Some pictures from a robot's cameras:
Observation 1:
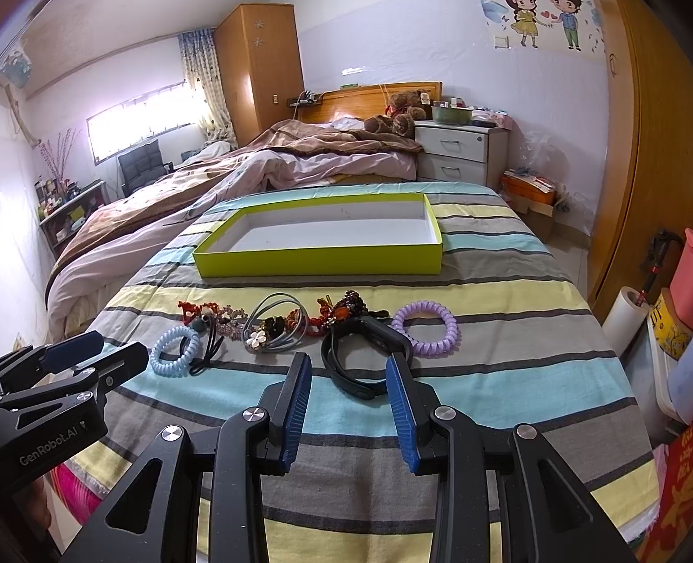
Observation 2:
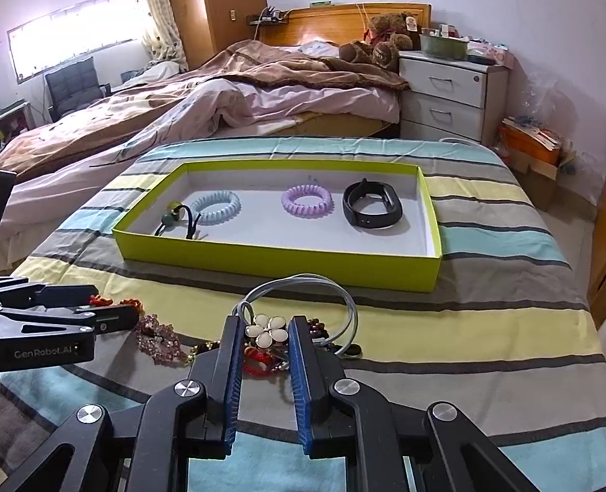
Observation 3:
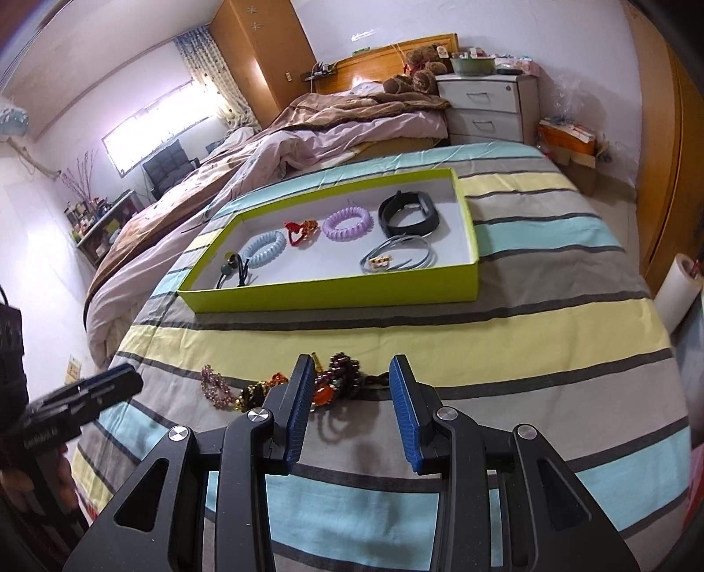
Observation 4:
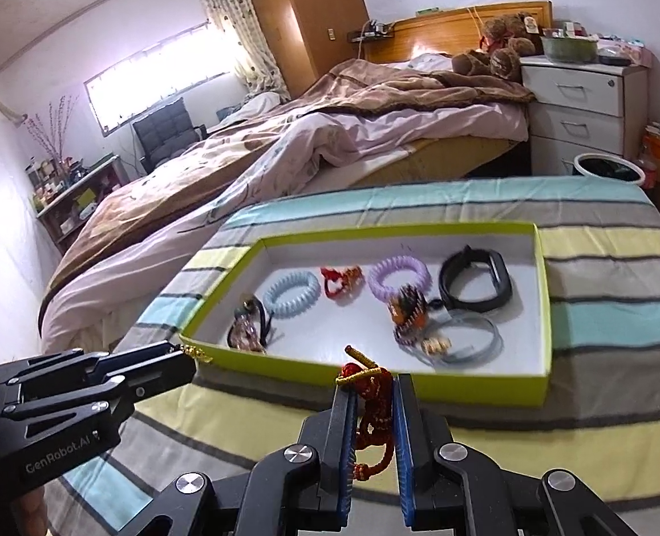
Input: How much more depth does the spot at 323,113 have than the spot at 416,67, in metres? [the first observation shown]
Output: 0.667
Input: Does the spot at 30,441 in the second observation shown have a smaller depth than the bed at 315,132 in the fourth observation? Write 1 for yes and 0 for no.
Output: 1
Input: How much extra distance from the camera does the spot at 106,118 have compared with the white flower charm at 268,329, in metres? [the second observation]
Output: 1.000
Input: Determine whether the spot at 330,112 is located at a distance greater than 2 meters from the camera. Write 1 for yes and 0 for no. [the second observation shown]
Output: 0
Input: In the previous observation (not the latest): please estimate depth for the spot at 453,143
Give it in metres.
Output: 1.122
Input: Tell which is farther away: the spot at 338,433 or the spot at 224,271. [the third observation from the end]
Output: spot at 224,271
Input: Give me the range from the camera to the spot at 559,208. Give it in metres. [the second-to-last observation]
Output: 0.199
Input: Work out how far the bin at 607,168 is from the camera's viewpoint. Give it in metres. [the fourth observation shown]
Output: 0.843
